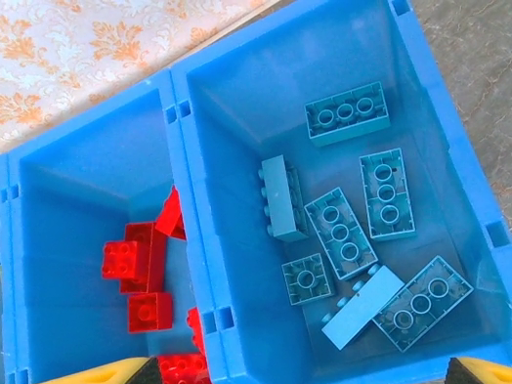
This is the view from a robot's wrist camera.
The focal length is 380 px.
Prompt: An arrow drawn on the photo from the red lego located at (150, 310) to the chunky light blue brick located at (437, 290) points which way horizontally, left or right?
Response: right

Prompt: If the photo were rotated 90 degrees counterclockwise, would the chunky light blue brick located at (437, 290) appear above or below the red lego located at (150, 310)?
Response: above

